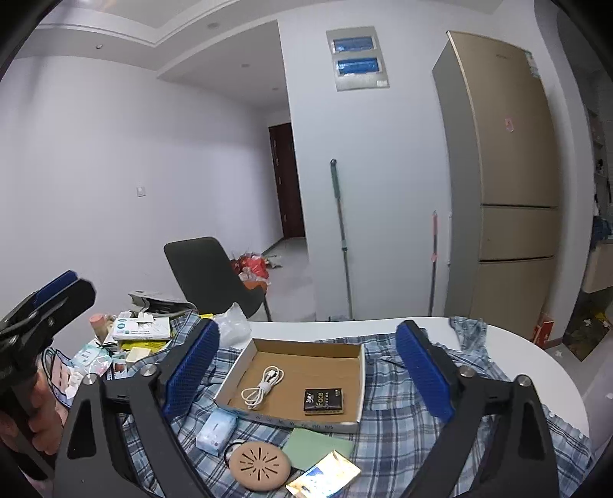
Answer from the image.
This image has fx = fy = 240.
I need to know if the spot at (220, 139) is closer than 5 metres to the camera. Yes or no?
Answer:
Yes.
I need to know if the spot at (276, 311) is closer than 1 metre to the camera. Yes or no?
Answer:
No.
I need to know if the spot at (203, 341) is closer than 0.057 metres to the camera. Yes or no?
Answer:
No.
